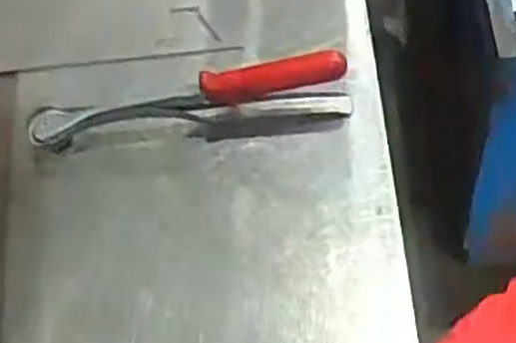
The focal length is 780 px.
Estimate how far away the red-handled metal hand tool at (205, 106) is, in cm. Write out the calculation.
Edges: (27, 121), (343, 78)
Real size parallel to the image plane ≈ 20.9 cm
Apparent size = √((343 - 27)² + (121 - 78)²) = 319 px
Distance = focal length × real size / apparent size = 780 × 20.9 / 319 = 51.1 cm
